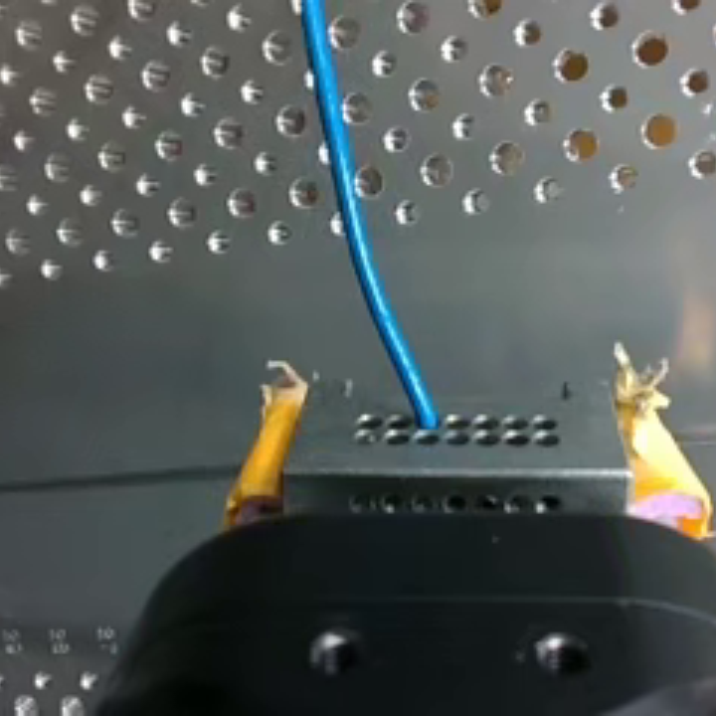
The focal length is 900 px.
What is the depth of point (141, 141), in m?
0.277
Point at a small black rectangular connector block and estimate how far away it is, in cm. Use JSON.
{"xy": [514, 454], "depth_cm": 11.0}
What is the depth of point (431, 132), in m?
0.256
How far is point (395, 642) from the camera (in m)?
0.075
